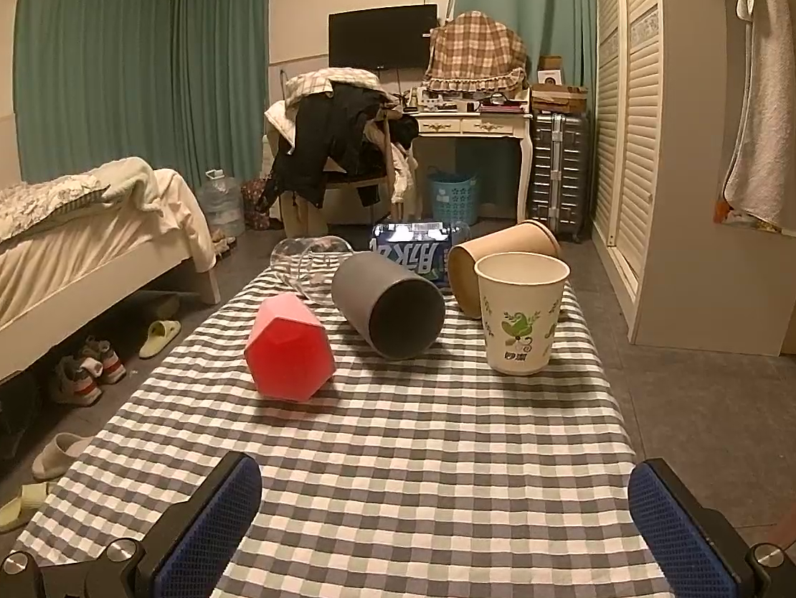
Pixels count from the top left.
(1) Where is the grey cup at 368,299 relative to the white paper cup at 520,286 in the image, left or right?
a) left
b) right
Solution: a)
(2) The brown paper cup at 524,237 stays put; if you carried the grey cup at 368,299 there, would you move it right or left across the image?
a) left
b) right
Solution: b)
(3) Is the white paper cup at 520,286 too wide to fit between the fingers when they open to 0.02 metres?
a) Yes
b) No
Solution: a)
